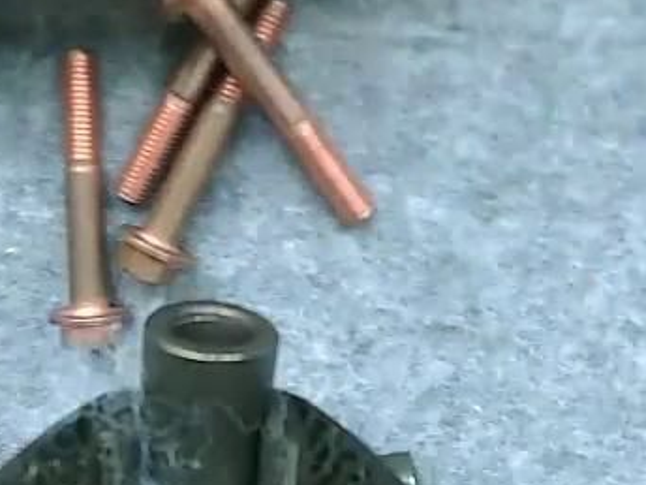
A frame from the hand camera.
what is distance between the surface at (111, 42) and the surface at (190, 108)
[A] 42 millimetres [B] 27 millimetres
[B] 27 millimetres
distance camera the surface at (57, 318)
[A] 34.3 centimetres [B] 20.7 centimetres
[B] 20.7 centimetres
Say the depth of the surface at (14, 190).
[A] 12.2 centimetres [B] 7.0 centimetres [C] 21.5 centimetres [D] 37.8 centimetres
[C] 21.5 centimetres
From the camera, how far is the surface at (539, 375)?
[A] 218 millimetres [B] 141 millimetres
[A] 218 millimetres
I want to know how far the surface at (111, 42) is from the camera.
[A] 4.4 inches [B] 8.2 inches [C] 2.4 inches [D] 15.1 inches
[B] 8.2 inches
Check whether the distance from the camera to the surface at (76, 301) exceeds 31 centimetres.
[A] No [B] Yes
[A] No
